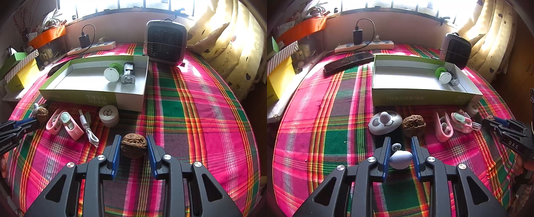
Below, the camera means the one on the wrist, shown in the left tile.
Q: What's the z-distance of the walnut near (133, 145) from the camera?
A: ~10 cm
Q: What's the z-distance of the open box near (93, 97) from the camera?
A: ~15 cm
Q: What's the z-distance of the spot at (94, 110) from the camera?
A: ~16 cm
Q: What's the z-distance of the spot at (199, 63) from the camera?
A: ~31 cm
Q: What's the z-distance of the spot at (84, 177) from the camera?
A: ~6 cm
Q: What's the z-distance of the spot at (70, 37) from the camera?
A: ~46 cm
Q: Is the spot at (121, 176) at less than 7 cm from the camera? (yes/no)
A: No
